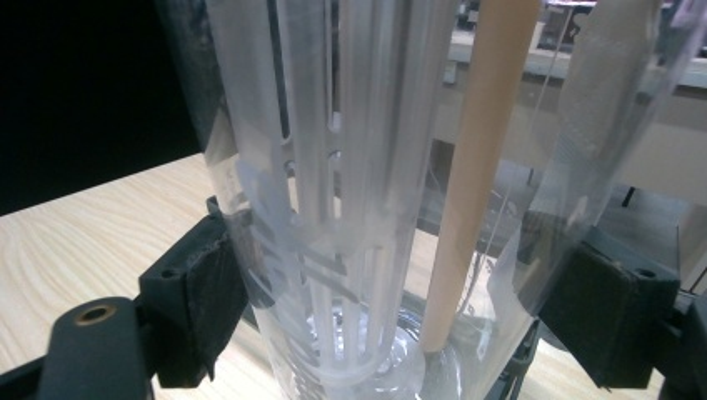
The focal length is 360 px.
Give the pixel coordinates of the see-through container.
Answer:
(367, 192)

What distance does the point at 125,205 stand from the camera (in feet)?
1.49

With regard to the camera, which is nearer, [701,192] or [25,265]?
[25,265]

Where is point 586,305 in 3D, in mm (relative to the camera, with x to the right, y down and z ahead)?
(48, 22, 74)

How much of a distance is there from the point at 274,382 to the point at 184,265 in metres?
0.23

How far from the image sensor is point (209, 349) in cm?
7.2

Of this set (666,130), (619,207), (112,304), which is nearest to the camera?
(112,304)

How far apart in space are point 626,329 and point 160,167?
23.59 inches

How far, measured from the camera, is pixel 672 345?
0.206ft

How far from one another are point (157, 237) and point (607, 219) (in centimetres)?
197.5

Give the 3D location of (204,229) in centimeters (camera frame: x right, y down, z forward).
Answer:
(-3.3, 0.7, 8.1)

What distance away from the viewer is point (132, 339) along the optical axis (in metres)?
0.05

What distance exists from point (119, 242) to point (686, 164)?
1.58 m

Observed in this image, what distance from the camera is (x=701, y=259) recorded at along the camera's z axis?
4.201ft

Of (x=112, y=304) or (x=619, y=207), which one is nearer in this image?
(x=112, y=304)

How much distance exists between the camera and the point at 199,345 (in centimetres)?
6.8

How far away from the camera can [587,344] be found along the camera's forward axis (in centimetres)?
7.4

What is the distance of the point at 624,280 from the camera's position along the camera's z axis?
0.214 ft
